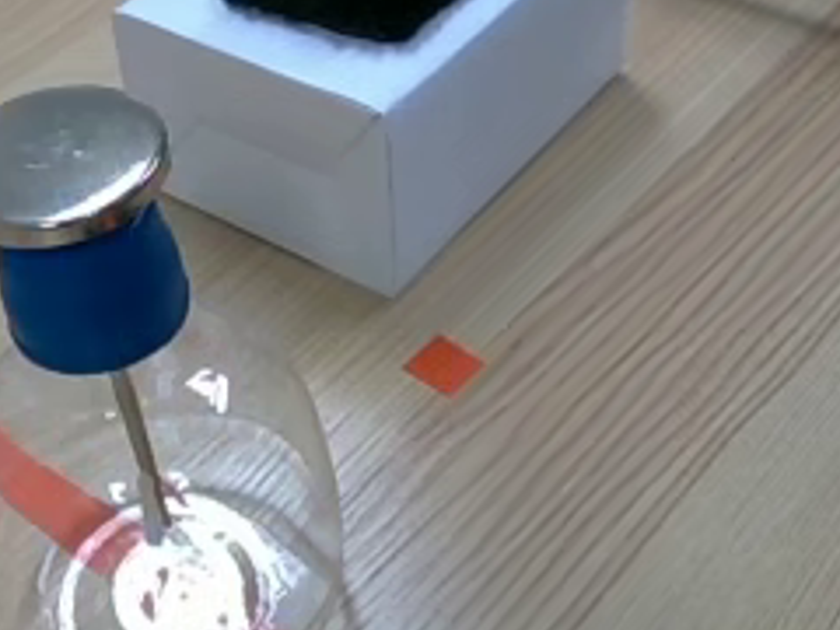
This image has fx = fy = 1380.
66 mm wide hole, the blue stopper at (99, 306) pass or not yes
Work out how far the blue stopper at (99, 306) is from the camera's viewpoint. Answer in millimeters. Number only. 283
